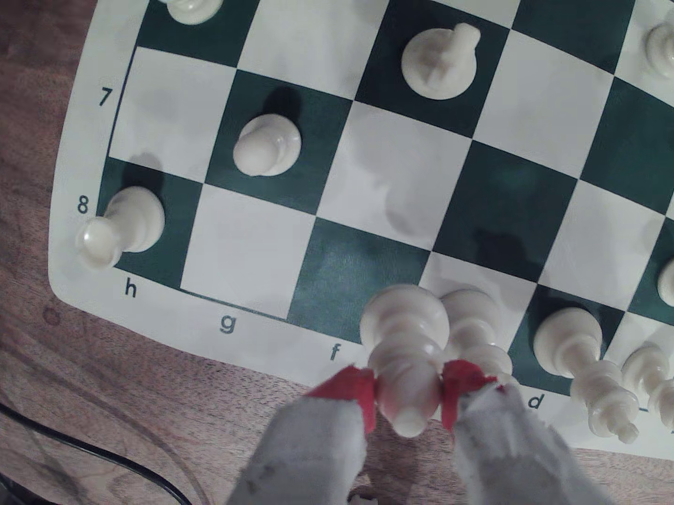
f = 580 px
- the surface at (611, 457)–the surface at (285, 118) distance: 18 cm
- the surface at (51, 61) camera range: 16 cm
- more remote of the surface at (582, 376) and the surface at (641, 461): the surface at (641, 461)
